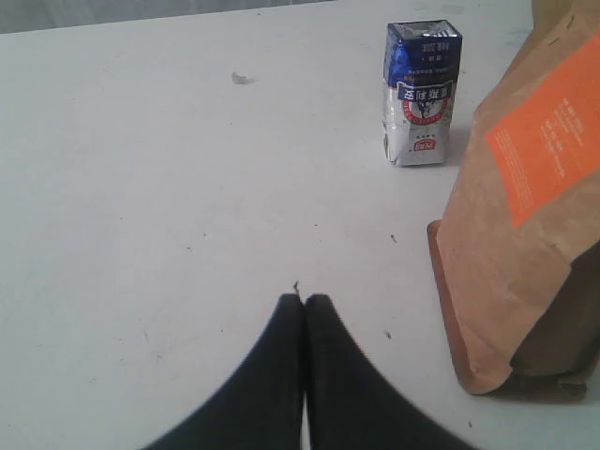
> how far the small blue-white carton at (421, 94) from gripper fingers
254mm
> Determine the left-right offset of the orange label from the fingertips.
right 98mm
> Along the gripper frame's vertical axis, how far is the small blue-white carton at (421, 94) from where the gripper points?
up 29mm
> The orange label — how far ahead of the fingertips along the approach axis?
82mm
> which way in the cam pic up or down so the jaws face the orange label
up
